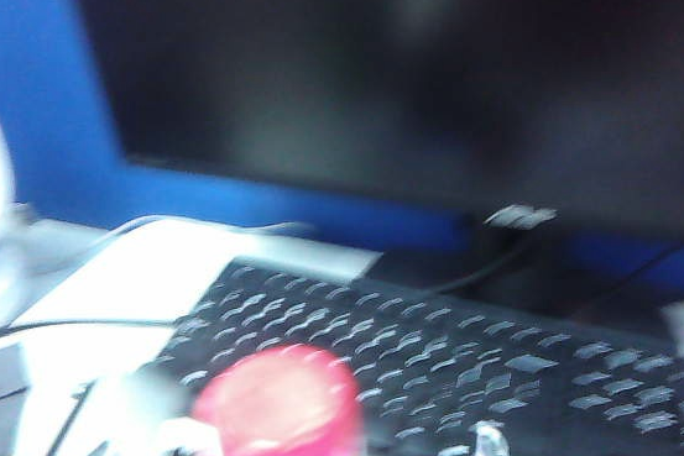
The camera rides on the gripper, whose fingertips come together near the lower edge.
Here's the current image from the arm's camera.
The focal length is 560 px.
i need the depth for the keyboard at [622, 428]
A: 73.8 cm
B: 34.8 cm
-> B
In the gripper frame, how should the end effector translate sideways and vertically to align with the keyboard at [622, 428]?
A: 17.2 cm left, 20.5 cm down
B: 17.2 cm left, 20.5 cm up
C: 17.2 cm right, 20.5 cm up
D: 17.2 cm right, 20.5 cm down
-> D
